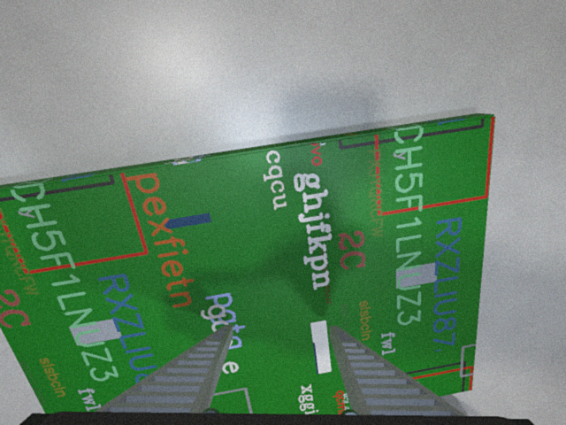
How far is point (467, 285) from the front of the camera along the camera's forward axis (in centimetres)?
17.9

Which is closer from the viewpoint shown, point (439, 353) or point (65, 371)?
point (65, 371)

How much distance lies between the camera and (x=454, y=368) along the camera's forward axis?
0.649 ft

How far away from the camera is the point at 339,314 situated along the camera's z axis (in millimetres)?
176

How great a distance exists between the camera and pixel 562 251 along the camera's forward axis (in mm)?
193

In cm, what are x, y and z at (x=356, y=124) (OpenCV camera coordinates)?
(3.5, -4.2, 15.6)

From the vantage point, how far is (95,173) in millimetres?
144

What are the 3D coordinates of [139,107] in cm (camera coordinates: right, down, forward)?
(-6.3, -4.6, 14.4)

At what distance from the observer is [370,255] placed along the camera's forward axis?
6.54 inches

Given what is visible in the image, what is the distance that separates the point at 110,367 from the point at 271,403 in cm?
9.2

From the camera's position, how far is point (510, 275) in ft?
0.64

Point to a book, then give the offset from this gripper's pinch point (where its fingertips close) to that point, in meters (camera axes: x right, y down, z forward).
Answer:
(253, 266), offset (-0.014, -0.032, -0.001)

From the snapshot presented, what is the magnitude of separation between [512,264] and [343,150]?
0.13 metres

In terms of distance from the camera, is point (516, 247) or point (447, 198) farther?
point (516, 247)

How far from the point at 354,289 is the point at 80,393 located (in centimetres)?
15.6

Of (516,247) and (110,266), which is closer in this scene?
(110,266)

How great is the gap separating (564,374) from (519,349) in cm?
4.8

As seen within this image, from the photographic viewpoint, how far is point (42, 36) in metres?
0.13
